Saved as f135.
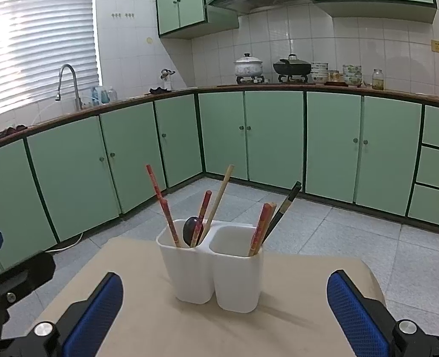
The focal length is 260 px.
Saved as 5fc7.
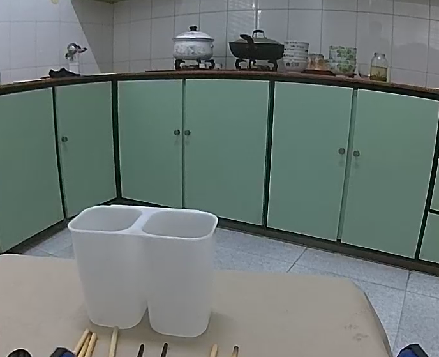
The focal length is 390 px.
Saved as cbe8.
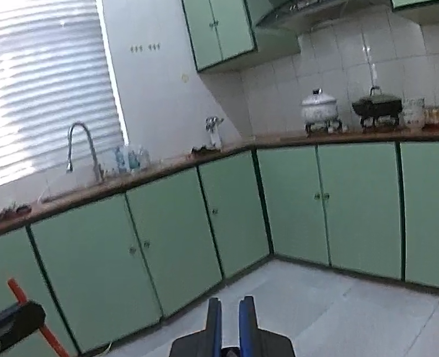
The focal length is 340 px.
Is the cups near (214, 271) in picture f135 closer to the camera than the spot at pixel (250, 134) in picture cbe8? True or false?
True
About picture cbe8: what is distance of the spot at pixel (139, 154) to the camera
7.1 feet
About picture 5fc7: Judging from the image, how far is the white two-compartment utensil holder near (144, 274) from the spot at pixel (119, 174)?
6.5 feet
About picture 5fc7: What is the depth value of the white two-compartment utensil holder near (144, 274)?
1.3 feet
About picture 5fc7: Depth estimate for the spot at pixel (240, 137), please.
6.1 feet
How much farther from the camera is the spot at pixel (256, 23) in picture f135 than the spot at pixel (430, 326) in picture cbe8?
3.1 feet
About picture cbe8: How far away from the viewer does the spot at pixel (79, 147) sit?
6.5 feet
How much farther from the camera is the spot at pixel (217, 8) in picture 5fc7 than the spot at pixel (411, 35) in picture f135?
3.4 feet
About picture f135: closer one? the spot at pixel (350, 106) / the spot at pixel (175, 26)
The spot at pixel (350, 106)
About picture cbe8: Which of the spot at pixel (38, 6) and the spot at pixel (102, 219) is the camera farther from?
The spot at pixel (38, 6)
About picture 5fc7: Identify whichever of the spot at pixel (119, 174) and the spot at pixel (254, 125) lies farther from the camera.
The spot at pixel (119, 174)
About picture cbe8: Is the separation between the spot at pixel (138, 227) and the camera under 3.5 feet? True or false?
False
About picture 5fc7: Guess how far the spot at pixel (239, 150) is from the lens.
6.1 feet
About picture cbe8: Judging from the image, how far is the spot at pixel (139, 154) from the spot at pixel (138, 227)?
2.3 feet
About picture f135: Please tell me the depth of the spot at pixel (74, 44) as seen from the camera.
5.6 feet
